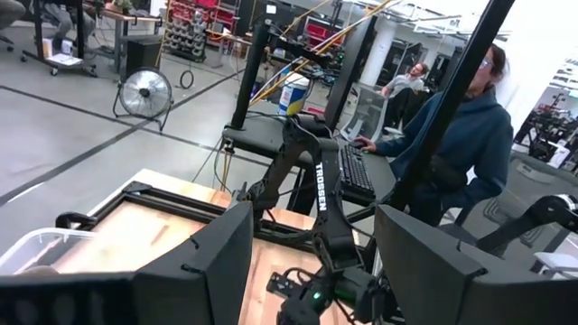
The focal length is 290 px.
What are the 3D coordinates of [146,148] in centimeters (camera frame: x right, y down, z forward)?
(-144.6, -16.5, 290.9)

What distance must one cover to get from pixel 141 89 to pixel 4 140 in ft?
4.24

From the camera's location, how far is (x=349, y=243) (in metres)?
0.54

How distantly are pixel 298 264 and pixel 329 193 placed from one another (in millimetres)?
330

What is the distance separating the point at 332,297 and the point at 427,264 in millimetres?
500

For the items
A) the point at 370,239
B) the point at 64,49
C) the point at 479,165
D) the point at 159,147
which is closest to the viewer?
the point at 370,239

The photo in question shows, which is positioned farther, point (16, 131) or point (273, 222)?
point (16, 131)

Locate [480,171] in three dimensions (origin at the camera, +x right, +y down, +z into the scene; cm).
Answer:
(79.0, 2.5, 121.2)

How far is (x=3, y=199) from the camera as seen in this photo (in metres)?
1.84

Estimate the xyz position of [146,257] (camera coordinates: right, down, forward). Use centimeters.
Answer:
(-34.2, 21.9, 68.6)

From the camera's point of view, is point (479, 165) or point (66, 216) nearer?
point (66, 216)

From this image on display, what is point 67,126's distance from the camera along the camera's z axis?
2.81 meters

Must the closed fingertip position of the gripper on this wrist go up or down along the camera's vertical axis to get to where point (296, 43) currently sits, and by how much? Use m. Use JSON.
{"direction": "up", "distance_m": 0.472}

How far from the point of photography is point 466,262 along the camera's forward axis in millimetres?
64

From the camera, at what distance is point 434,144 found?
0.68 meters

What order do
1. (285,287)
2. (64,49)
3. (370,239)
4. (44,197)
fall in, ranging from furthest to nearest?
1. (64,49)
2. (44,197)
3. (370,239)
4. (285,287)

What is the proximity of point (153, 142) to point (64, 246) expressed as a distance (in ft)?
8.73

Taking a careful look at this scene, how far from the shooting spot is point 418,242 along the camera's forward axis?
0.08 m

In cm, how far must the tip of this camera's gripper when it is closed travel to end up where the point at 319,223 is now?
47.1

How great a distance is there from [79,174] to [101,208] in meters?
1.90

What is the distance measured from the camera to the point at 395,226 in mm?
89

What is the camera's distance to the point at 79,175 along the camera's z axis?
7.408 feet

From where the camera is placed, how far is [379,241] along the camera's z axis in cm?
10.0

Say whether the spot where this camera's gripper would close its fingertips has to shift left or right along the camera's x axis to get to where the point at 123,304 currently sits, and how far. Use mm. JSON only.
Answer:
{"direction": "left", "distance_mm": 31}

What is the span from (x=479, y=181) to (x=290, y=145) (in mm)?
976

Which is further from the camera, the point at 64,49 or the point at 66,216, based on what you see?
the point at 64,49

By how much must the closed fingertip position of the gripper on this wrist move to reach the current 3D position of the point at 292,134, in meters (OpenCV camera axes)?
(-0.009, -0.086, 0.521)
